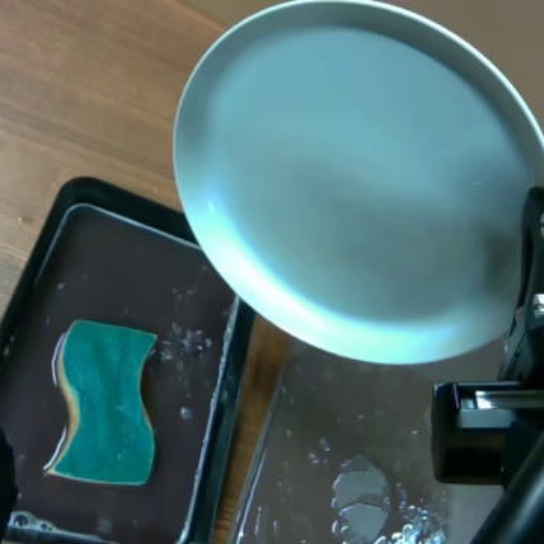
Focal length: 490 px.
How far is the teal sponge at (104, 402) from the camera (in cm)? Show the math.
Actual span ≈ 11.6 cm
Edges: (97, 482), (112, 324)
Span in the image = sqrt((112 - 97)^2 + (482 - 324)^2) = 159 px
Depth = focal length * actual span / span in the image = 490 * 11.6 / 159 = 35.7 cm
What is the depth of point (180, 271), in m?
0.450
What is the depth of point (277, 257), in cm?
28.6
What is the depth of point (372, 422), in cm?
48.0
